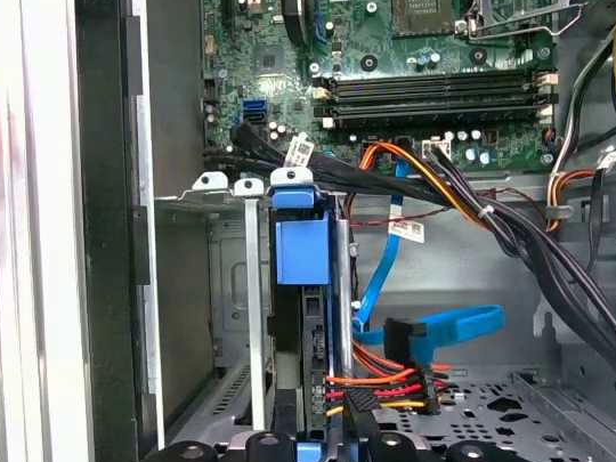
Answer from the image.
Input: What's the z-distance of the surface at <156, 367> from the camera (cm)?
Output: 18.1 cm
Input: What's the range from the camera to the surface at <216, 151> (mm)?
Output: 305 mm
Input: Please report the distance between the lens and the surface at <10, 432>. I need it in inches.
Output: 14.4 in
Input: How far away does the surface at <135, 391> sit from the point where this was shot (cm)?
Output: 17.6 cm
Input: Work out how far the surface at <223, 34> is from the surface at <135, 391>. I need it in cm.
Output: 25.9 cm
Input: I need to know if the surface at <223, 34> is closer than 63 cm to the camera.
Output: yes
